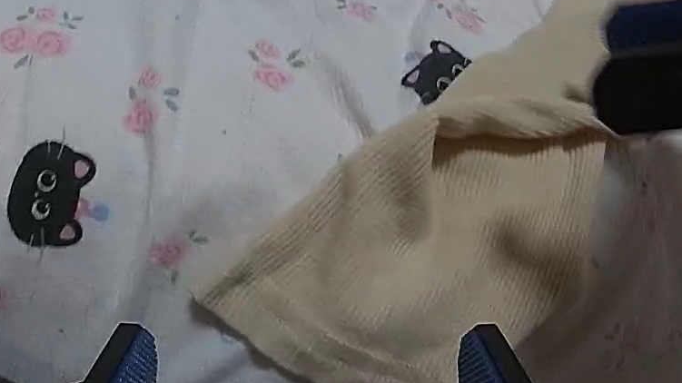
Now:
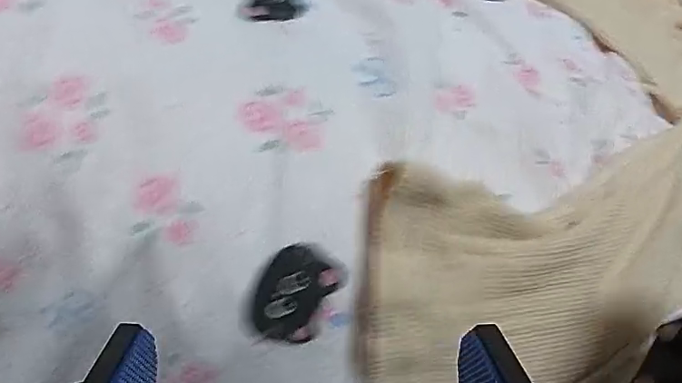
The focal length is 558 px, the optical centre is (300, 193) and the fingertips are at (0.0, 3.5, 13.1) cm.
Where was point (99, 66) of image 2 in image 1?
out of view
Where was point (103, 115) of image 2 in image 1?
out of view
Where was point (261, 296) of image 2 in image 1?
[24, 202]
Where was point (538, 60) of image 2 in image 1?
out of view
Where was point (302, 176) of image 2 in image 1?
[47, 80]
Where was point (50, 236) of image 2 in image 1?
out of view
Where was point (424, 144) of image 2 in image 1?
[180, 21]
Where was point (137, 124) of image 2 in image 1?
out of view
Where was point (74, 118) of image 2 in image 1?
out of view
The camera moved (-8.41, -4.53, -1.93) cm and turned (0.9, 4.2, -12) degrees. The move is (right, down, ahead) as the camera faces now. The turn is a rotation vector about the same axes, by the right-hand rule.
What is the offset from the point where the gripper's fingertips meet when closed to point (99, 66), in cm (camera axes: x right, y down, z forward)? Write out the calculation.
In image 1: out of view, so can't triangulate
Depth ~ 16.4 cm
Right of the camera ~ -6.3 cm
Down from the camera ~ -4.0 cm
Offset = (right, down, depth) - fingertips = (-6.3, -4.0, 16.4) - (0.0, 3.5, 13.1) = (-6.3, -7.5, 3.3) cm
Would the fingertips close on that exact spot? no
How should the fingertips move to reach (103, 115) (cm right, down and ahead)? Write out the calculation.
In image 1: out of view, so can't triangulate
Depth ~ 15.9 cm
Right of the camera ~ -5.9 cm
Down from the camera ~ -2.3 cm
Offset = (right, down, depth) - fingertips = (-5.9, -2.3, 15.9) - (0.0, 3.5, 13.1) = (-5.9, -5.8, 2.8) cm
Would the fingertips close on that exact spot? no
